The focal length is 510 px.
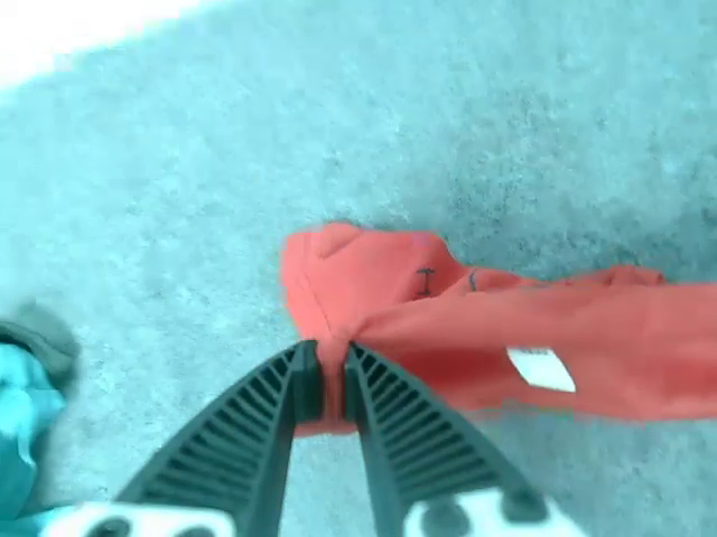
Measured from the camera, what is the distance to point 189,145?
0.349m

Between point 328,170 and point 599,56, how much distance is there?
18.2cm

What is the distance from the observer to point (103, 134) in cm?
35.9

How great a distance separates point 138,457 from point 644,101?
0.380 m

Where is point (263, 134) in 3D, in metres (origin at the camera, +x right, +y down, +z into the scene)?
(-0.056, -0.087, 0.341)

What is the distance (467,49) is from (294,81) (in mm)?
113

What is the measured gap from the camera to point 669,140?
12.23 inches

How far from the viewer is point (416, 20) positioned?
0.326 meters

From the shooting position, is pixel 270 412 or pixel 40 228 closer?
pixel 270 412

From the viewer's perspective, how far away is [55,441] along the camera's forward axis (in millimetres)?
320

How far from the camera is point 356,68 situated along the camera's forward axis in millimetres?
329

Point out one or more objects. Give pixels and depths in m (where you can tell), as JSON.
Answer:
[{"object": "white label", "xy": [540, 367]}, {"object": "teal cloth", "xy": [22, 415], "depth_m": 0.296}]

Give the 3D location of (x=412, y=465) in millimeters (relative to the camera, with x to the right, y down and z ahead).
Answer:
(11, 35, 88)

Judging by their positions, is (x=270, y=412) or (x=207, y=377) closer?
(x=270, y=412)

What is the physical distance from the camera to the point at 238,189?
337 mm

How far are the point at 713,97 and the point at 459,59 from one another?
156 mm

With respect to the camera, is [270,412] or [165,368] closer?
[270,412]

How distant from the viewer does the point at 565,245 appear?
31.0cm
